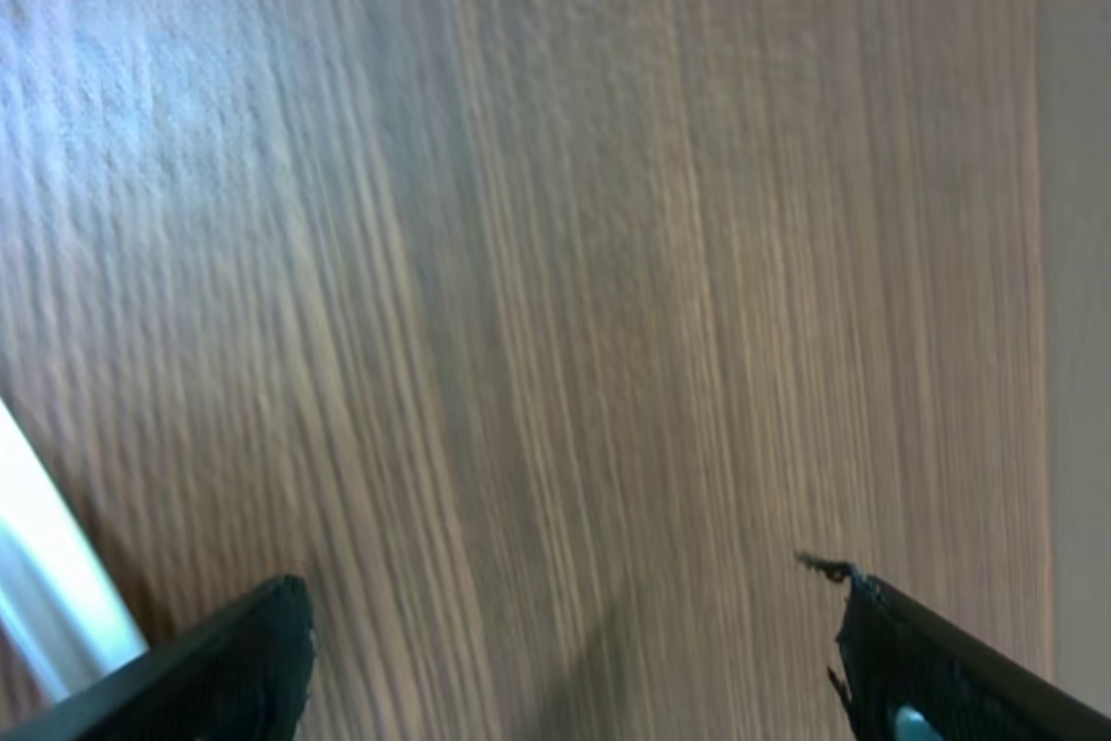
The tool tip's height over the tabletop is 3.6 centimeters.
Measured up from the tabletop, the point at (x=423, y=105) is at 0.0 centimeters.
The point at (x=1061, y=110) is 1.6 centimeters above the tabletop.
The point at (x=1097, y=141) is 2.7 centimeters above the tabletop.
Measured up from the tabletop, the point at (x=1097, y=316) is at 2.5 centimeters.
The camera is 11.4 centimeters above the tabletop.
